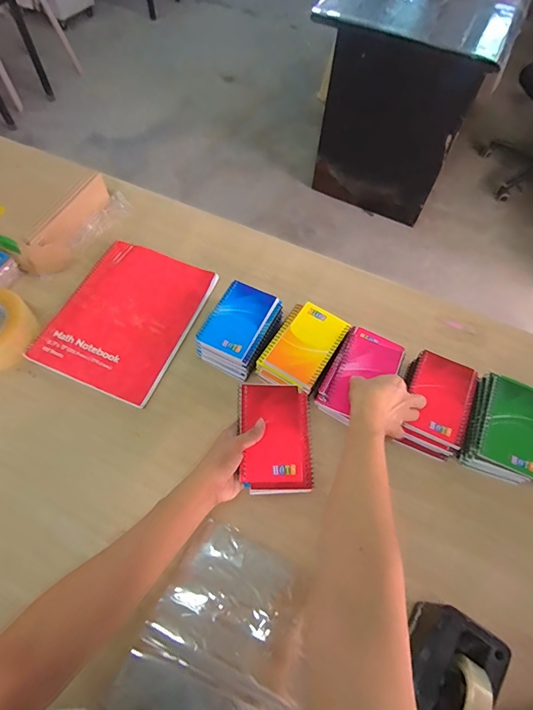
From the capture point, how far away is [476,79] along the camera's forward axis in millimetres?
1600

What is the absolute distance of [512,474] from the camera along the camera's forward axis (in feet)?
1.898

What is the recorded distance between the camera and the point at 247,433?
1.721 ft

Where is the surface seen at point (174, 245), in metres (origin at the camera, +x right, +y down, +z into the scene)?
(-0.189, -0.225, 0.828)

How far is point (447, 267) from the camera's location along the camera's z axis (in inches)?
85.41

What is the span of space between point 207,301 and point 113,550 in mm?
434

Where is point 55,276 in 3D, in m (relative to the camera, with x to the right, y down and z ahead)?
(-0.391, -0.146, 0.743)

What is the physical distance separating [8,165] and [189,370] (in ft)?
1.832

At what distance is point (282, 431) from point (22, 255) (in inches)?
21.63

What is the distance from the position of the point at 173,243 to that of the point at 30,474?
49.8 centimetres

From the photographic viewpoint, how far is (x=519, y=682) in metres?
0.495

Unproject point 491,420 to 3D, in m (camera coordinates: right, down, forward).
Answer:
(0.324, 0.094, 0.578)

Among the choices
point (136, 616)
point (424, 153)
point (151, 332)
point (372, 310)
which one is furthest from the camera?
point (424, 153)

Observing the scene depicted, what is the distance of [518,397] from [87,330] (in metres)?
0.687

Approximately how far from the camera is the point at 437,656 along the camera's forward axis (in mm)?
425

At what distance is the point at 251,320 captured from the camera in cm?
65.3

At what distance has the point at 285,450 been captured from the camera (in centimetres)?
53.3

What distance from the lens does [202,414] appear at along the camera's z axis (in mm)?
653

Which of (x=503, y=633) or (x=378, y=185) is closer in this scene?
(x=503, y=633)

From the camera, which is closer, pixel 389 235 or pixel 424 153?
pixel 424 153

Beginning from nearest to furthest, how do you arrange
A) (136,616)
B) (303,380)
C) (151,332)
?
1. (136,616)
2. (303,380)
3. (151,332)

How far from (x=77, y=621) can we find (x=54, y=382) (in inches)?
14.81

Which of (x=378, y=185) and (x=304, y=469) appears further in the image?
(x=378, y=185)
